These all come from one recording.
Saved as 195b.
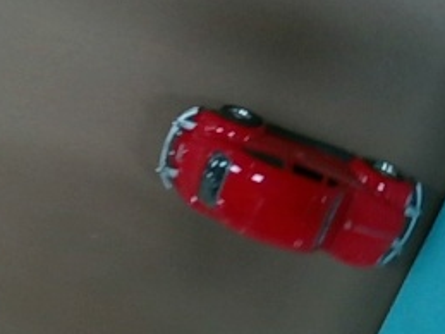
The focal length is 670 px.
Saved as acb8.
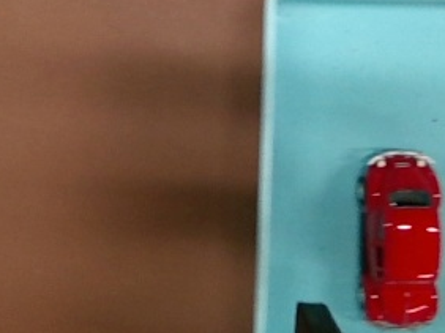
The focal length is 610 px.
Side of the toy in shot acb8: right.
